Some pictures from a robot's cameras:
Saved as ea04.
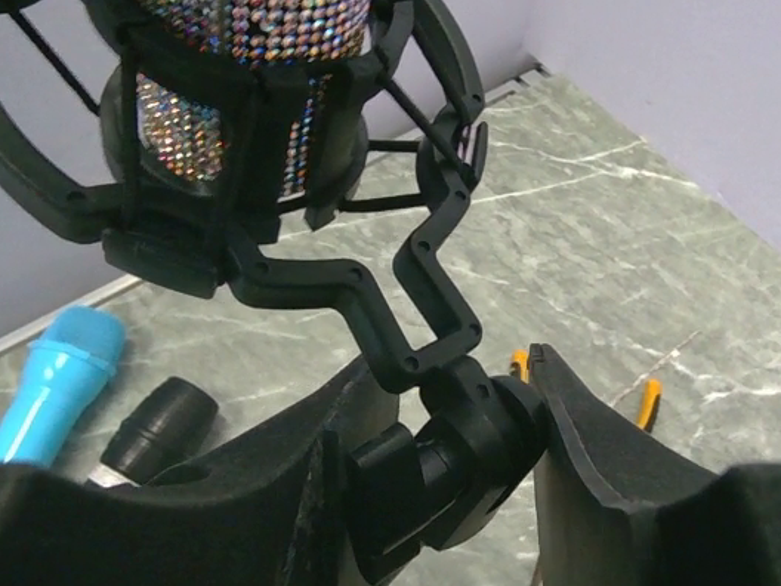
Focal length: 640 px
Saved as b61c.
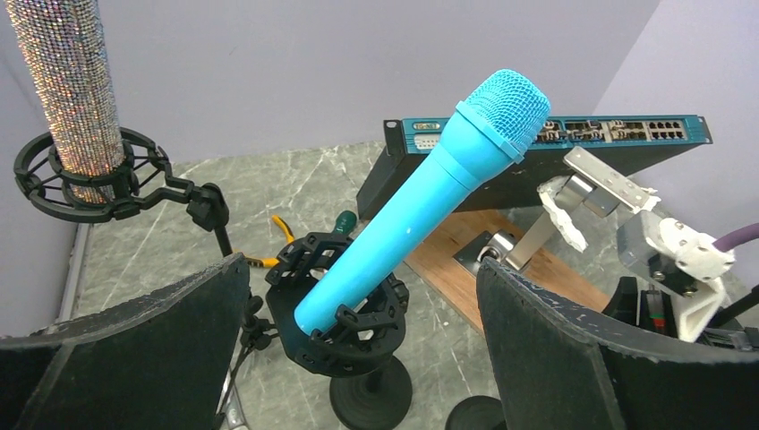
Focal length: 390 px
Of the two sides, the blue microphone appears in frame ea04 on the left.
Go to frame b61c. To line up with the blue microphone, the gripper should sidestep right.
